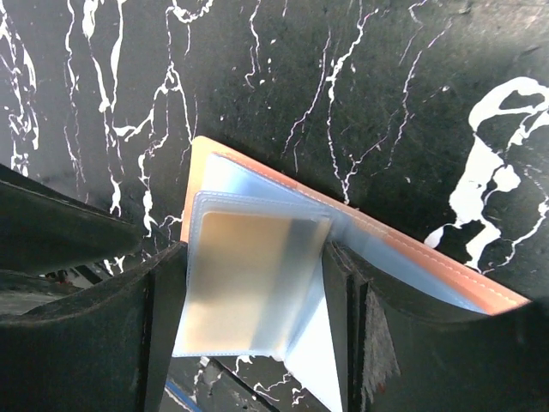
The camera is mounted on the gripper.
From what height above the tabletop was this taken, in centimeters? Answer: 13.0 centimeters
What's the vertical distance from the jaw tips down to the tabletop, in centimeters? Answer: 2.2 centimeters
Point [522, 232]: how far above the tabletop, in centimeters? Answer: 0.0 centimeters
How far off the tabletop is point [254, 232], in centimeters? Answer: 3.2 centimeters
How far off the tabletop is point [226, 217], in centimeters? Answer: 4.0 centimeters
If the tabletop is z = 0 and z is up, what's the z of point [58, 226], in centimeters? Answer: 6.4 centimeters
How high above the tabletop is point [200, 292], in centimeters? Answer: 4.4 centimeters
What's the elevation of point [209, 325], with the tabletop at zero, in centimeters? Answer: 4.0 centimeters
